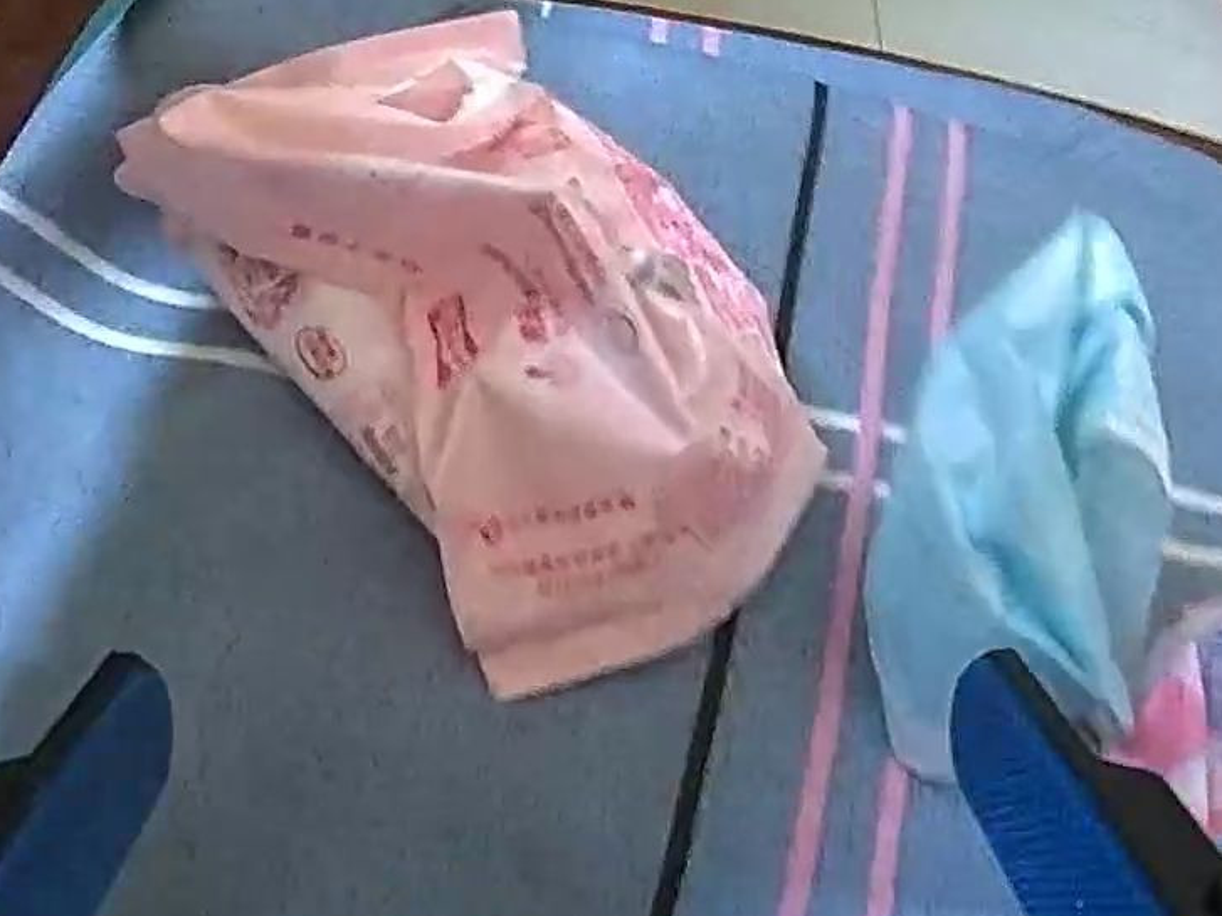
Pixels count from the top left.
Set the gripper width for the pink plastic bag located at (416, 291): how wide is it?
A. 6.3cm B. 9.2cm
A
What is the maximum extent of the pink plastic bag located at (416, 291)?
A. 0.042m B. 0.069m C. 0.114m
C
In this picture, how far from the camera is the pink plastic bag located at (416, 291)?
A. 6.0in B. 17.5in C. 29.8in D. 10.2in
A
